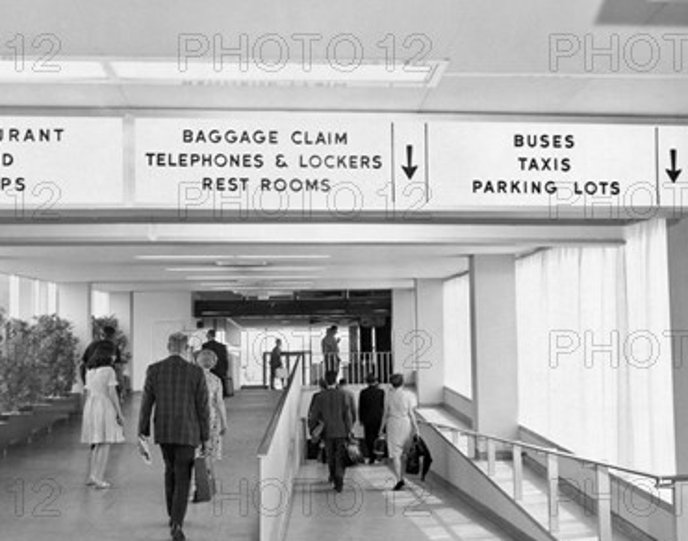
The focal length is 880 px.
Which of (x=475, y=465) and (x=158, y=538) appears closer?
(x=158, y=538)

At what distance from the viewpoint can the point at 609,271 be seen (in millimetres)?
9892

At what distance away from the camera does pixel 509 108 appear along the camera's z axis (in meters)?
4.07

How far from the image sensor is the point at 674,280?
17.0 feet

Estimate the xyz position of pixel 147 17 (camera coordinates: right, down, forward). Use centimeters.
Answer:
(-67, -86, 307)

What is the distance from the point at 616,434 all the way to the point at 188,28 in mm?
7871

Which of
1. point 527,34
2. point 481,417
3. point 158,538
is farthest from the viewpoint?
point 481,417

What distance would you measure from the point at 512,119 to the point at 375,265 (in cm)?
1115

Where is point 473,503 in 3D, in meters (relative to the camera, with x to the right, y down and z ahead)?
(1.50, 2.68, 10.01)

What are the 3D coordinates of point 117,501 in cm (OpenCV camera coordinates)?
(-225, 230, 872)

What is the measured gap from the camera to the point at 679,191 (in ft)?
12.7

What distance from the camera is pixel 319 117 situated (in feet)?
12.7

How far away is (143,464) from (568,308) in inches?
229

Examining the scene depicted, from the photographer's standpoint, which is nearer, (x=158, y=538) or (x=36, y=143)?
(x=36, y=143)

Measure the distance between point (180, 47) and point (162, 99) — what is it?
0.57 meters

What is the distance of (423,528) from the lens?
8.24 meters

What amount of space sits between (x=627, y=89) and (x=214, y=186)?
5.92 ft

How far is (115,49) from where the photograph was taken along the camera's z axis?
3339mm

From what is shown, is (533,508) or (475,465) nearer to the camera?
(533,508)

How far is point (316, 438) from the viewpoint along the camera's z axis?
11.2 metres

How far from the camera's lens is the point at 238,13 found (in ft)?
9.98

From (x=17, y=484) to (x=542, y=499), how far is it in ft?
19.6

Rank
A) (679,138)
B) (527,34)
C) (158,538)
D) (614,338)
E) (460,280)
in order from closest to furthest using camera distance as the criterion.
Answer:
(527,34), (679,138), (158,538), (614,338), (460,280)
